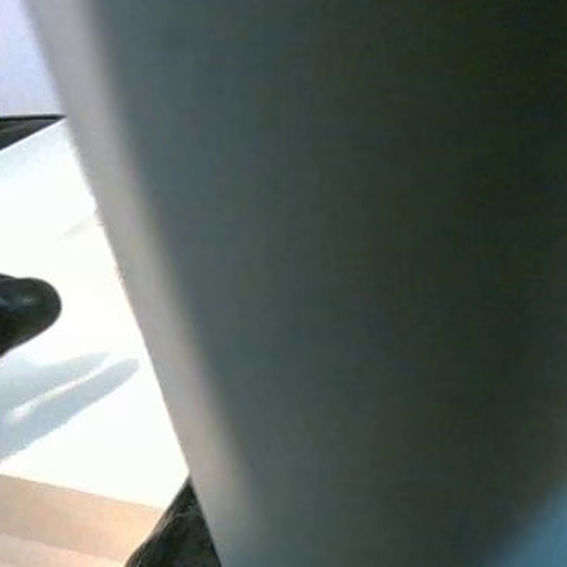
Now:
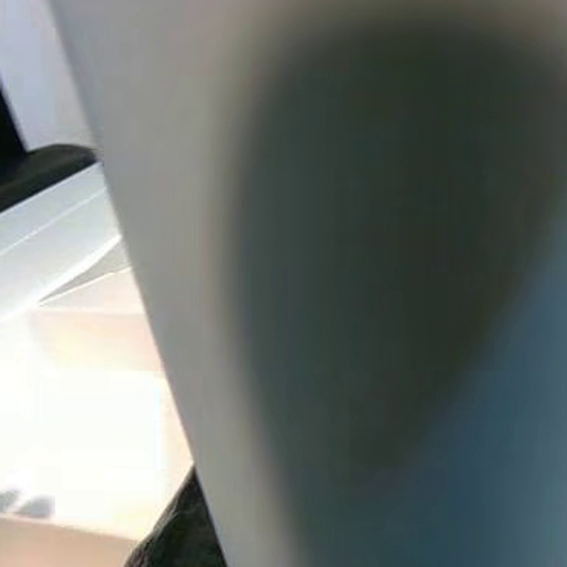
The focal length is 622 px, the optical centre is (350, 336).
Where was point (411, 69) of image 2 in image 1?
out of view
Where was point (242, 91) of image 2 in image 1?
out of view
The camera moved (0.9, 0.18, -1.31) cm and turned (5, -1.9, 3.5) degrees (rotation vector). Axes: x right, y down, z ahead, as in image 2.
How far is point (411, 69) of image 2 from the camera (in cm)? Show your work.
Same point in image 1: out of view, so can't triangulate
Depth ≈ 4.2 cm
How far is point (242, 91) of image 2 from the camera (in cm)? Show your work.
Same point in image 1: out of view, so can't triangulate
Depth ≈ 4.4 cm
